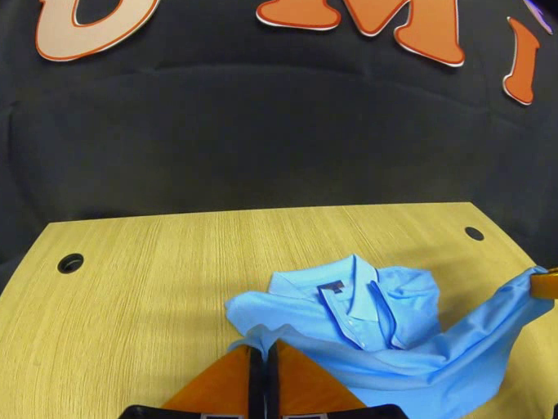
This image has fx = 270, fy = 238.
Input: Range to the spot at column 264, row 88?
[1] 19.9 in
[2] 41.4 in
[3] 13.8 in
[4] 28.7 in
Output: [3] 13.8 in
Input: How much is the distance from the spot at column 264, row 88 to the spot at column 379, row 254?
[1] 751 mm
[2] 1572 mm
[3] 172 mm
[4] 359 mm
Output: [4] 359 mm
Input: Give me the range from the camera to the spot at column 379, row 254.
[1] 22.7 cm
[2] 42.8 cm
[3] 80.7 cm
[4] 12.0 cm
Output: [2] 42.8 cm
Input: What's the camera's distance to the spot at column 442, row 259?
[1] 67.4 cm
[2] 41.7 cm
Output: [2] 41.7 cm
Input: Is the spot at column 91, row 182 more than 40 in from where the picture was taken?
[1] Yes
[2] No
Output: [2] No
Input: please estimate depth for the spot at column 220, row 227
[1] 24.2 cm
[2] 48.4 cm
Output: [2] 48.4 cm
